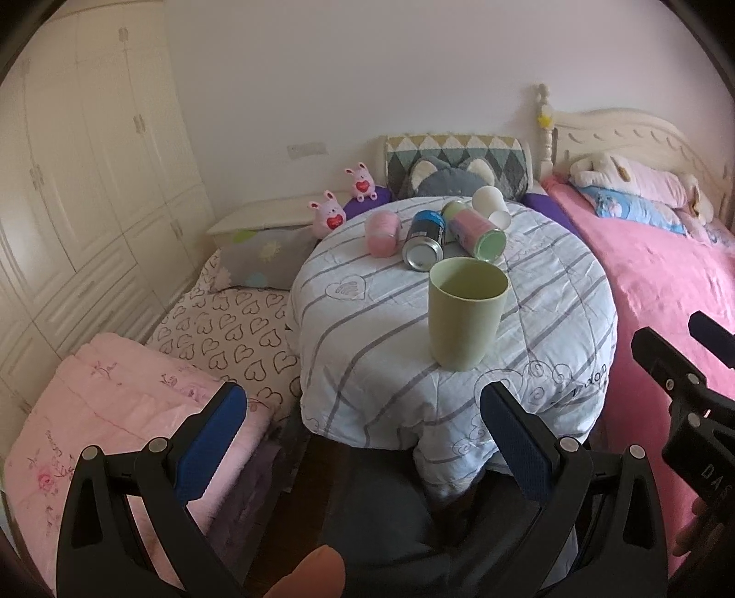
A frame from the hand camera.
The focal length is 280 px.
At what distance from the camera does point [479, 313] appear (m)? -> Maybe 0.23 m.
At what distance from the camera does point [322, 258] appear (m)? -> Maybe 0.52 m.
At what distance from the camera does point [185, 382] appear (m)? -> Maybe 0.66 m.
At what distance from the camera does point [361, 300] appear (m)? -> Maybe 0.41 m.
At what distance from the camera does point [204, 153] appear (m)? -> Maybe 1.61 m.
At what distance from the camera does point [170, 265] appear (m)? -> Maybe 1.63 m.
